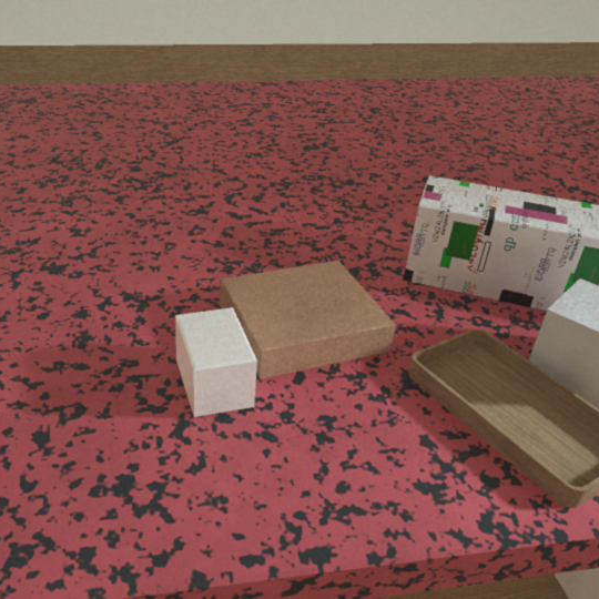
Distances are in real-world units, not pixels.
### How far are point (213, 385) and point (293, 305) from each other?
90 millimetres

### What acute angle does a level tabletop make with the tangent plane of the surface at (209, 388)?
90°

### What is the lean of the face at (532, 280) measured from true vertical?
0°

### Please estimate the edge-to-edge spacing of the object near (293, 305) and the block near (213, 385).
8 millimetres

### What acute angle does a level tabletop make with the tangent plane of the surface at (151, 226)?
0°

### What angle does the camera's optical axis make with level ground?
34°

